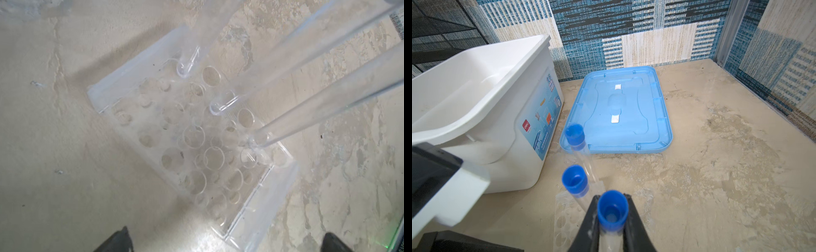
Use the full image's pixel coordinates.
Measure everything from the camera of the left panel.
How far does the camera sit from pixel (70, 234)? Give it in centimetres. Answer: 13.3 cm
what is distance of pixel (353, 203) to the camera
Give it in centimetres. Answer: 21.3 cm
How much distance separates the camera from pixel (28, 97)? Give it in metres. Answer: 0.139 m
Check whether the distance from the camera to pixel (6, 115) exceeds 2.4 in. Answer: yes
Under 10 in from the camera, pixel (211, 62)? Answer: yes
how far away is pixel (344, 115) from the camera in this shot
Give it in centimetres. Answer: 23.3 cm
